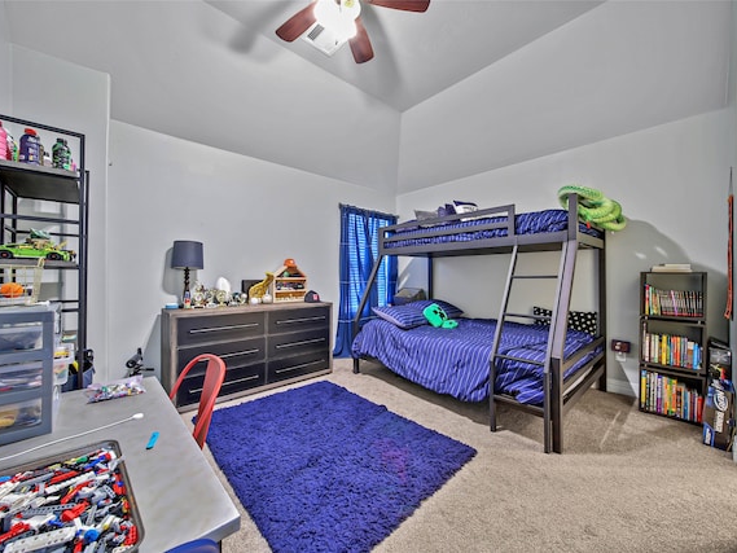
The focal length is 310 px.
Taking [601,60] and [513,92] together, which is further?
[513,92]

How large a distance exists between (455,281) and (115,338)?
3785mm

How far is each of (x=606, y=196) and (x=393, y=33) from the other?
2.54 m

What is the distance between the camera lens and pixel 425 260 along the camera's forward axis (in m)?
4.59

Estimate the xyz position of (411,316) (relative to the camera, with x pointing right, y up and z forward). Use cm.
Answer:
(45, -43, 328)

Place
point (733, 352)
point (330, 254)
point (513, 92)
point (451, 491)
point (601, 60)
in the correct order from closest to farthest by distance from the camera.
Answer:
point (451, 491) < point (733, 352) < point (601, 60) < point (513, 92) < point (330, 254)

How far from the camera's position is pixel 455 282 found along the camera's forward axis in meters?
4.24

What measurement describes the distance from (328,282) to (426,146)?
2234 mm

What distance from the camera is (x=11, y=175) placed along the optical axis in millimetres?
1728

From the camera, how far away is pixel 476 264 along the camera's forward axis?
403 centimetres

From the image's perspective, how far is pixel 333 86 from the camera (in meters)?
3.17

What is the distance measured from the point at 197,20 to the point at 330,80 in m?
1.22

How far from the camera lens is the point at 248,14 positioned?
2.35 meters

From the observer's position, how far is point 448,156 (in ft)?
13.1

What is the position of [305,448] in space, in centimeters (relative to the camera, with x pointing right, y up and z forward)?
(-41, -111, 197)

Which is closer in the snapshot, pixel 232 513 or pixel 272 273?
pixel 232 513

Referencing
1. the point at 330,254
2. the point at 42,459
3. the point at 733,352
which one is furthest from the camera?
the point at 330,254

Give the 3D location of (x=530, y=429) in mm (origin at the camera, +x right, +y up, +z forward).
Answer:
(1190, -1123, 2263)

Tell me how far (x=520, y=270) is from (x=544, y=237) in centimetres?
138

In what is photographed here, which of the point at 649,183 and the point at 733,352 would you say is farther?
the point at 649,183

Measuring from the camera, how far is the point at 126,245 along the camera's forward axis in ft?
8.89

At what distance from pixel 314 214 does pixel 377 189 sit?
1.19 metres

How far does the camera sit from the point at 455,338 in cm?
271
